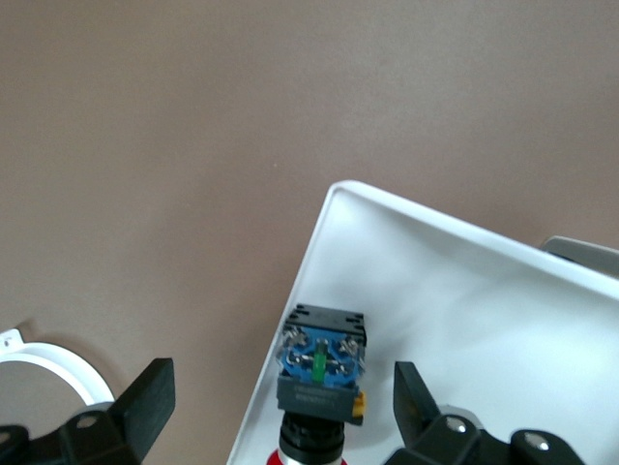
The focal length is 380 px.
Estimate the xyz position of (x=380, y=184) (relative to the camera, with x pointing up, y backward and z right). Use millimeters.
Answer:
(41, -310, 57)

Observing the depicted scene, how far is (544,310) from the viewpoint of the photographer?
0.539ft

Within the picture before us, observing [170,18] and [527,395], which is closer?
[527,395]

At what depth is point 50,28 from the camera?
0.330 meters

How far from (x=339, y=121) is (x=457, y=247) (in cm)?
17.7

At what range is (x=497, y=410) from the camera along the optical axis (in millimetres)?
177

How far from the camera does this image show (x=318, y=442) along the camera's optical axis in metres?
0.158

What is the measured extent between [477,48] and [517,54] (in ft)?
0.099

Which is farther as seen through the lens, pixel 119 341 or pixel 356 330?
pixel 119 341

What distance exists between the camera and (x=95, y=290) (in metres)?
0.363

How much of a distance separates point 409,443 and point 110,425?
3.61 inches

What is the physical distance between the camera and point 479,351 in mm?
175

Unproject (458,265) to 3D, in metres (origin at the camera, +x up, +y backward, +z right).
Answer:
(-0.014, -0.169, 0.066)

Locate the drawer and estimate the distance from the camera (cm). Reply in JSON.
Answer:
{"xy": [464, 281], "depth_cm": 17.0}

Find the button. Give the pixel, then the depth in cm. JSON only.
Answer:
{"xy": [319, 383], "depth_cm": 15.2}

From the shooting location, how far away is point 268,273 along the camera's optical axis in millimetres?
335

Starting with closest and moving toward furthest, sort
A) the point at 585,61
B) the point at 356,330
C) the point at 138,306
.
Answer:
the point at 356,330 → the point at 585,61 → the point at 138,306

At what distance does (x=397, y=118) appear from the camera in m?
0.301

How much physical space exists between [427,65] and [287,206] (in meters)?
0.159
